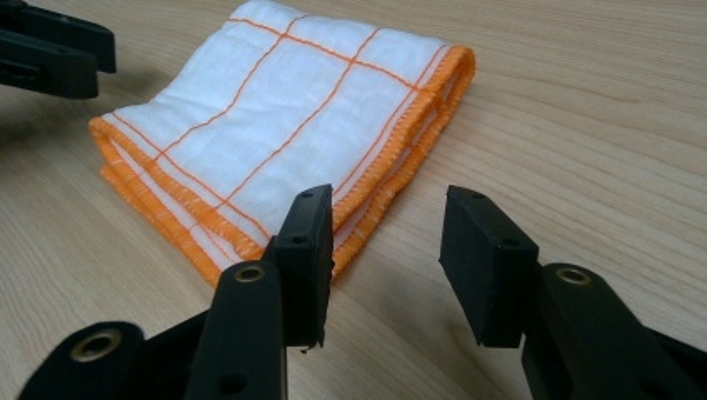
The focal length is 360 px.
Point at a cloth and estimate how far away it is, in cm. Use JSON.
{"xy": [307, 102], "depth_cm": 16.2}
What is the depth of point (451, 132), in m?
0.17
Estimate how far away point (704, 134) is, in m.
0.14
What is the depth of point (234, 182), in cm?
14.7
